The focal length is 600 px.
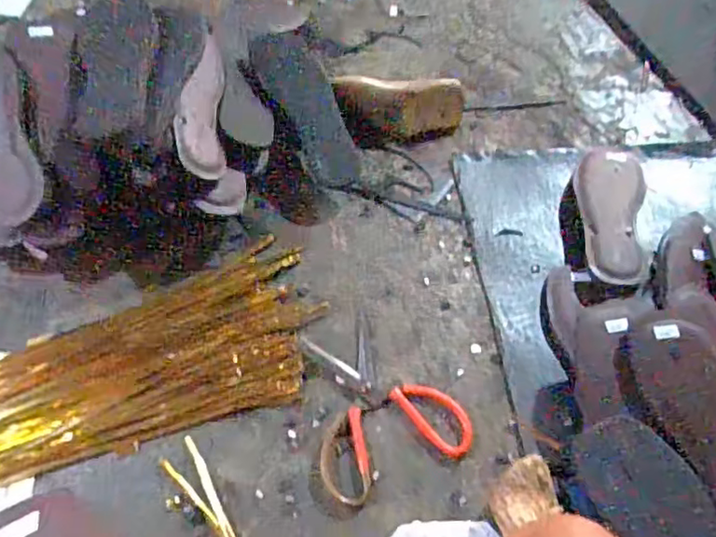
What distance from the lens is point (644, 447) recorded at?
1.872 feet

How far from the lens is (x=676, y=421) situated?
56.8 cm

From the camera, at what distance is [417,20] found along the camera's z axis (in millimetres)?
1026

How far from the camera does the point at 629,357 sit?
604mm

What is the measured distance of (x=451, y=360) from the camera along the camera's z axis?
0.668 meters

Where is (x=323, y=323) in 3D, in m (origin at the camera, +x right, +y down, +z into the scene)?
(-0.039, 0.062, 0.683)

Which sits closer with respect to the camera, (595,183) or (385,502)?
(385,502)

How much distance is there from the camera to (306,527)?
0.571 meters

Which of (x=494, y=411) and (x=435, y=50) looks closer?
(x=494, y=411)

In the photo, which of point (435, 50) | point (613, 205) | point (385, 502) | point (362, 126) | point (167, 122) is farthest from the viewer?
point (435, 50)

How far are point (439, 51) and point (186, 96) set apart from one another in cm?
45.1

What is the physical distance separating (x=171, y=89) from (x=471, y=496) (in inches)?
21.56

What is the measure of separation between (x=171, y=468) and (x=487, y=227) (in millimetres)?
475

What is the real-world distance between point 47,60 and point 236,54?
0.242m

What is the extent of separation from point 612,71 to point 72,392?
0.892 m

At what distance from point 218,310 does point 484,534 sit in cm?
36.0

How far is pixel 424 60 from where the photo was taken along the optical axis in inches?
37.67

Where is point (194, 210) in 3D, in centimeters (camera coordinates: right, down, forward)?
(-18.8, -6.7, 69.2)

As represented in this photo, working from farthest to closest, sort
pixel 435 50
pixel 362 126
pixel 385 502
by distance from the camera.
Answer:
pixel 435 50
pixel 362 126
pixel 385 502

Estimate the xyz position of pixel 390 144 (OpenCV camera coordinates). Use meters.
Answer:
(0.046, -0.177, 0.853)

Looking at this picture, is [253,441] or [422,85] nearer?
[253,441]

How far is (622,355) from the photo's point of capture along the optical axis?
60.8 cm

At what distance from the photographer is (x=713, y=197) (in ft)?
2.682
